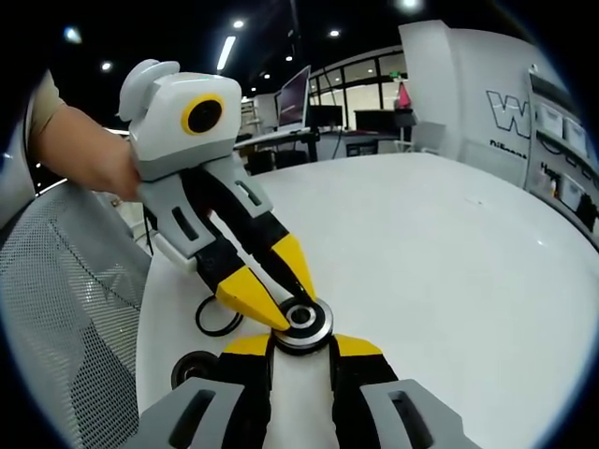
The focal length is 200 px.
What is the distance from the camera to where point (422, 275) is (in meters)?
0.162

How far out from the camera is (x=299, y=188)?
15.39 inches

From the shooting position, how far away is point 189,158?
97 millimetres

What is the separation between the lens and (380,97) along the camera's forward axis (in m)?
2.440

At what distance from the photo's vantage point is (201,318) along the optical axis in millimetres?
145

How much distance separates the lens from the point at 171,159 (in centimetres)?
8.5

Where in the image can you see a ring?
(217,318)

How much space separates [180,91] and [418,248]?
0.813 ft

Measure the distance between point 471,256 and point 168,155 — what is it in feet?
0.959

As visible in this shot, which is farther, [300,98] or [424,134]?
[424,134]

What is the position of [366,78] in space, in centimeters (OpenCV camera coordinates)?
(110.4, -273.5, 244.3)

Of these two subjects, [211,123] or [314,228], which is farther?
[314,228]

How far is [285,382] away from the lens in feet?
0.327

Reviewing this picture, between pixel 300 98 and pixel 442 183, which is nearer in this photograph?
pixel 442 183

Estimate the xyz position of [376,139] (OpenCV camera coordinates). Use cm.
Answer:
(78.1, -102.1, 178.7)

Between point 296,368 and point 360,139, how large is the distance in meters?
2.052

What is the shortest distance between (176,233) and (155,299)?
12.8 centimetres

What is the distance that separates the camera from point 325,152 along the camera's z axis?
70.86 inches
